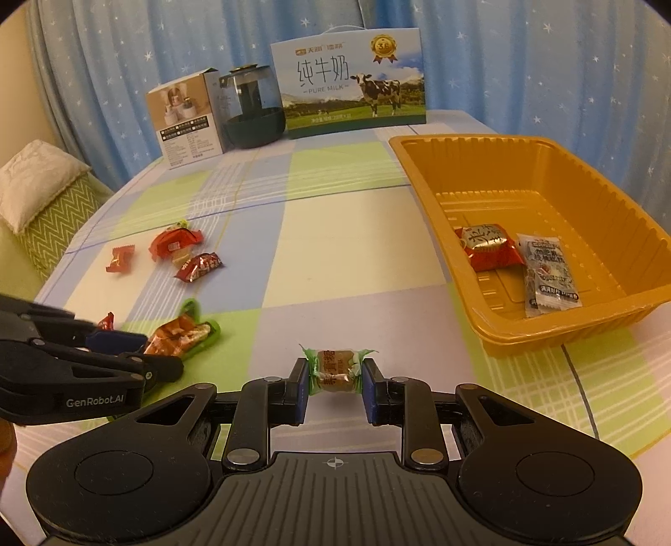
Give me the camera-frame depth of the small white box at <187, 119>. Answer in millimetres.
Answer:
Approximately 512 millimetres.
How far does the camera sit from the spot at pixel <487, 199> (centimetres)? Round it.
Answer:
Approximately 31 centimetres.
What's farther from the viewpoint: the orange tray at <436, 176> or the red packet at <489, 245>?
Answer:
The orange tray.
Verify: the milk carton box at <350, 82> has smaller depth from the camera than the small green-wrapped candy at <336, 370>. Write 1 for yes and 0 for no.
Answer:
0
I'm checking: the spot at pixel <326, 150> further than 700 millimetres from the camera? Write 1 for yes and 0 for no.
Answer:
0
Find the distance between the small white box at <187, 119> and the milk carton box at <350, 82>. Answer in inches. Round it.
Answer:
Approximately 13 inches.
